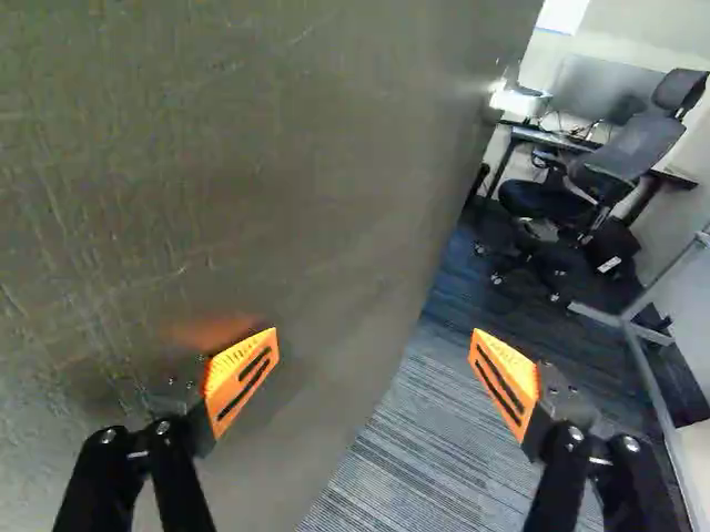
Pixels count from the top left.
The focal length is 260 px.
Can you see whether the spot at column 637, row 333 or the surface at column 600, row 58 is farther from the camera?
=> The surface at column 600, row 58
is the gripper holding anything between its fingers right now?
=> No, there's nothing between the fingers.
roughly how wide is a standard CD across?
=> A standard CD is about 12 cm across.
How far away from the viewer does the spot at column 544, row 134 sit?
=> 2.04 m
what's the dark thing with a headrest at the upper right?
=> An office chair
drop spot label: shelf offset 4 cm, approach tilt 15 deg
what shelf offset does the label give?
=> 4 cm
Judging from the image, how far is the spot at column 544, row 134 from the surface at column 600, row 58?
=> 0.64 m
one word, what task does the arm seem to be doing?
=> Reaching
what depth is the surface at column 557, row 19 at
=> 1.88 m
